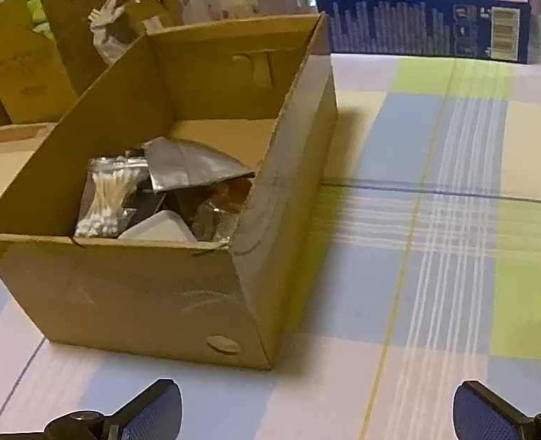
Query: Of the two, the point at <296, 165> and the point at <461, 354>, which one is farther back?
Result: Out of the point at <296, 165> and the point at <461, 354>, the one further from the camera is the point at <296, 165>.
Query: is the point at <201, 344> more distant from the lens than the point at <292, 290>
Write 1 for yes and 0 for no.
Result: 0
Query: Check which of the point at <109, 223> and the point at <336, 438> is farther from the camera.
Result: When the point at <109, 223> and the point at <336, 438> are compared by camera distance, the farther is the point at <109, 223>.
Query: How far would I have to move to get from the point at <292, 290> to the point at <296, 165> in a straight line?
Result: In the real scene, the point at <292, 290> and the point at <296, 165> are separated by 100 mm, point to point.
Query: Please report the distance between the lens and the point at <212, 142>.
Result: The distance from the camera to the point at <212, 142> is 605 mm.
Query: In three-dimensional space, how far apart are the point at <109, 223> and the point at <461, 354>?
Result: The point at <109, 223> and the point at <461, 354> sit about 298 mm from each other.
